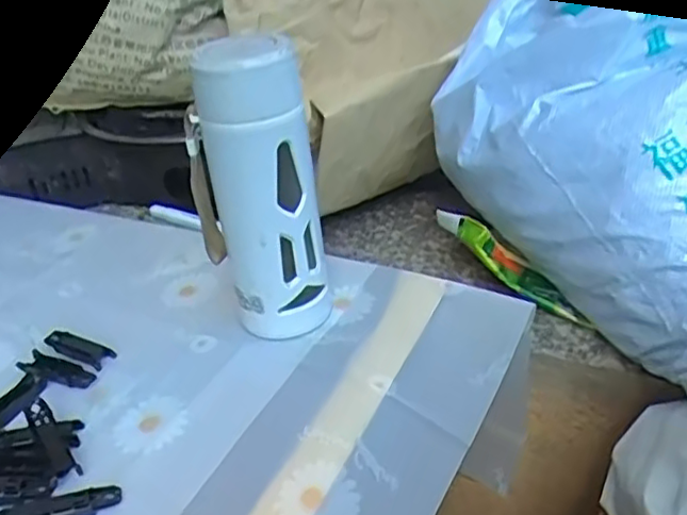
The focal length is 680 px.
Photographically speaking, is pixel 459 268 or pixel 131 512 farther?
pixel 459 268

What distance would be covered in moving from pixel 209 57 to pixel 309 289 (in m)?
0.177

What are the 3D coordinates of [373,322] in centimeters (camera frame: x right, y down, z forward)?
(2.2, 4.9, 50.5)

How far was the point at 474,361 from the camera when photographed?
48.9 cm

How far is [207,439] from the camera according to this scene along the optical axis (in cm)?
43.5

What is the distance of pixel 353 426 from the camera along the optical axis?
1.396ft

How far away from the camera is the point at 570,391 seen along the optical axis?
620mm

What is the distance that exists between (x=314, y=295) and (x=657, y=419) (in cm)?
27.6

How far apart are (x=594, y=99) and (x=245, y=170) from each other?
0.306 m

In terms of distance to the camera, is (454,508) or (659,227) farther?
(454,508)

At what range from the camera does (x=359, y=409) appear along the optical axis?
43.6cm

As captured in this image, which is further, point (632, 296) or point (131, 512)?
point (632, 296)

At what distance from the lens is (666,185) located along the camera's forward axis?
525mm

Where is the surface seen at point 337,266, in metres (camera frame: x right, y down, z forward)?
(-0.005, 0.008, 0.570)

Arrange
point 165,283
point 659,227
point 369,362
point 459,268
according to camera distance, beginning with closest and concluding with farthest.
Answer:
point 369,362
point 659,227
point 165,283
point 459,268

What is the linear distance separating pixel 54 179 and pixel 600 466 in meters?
0.748

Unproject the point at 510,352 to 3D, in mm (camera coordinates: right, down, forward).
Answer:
(121, 69, 492)

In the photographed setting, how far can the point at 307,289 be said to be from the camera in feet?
1.632

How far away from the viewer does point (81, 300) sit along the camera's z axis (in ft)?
1.891

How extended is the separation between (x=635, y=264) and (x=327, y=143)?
1.039 ft

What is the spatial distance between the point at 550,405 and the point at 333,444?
0.300 metres

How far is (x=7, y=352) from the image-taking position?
51.9cm

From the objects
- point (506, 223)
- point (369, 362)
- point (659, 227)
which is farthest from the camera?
point (506, 223)
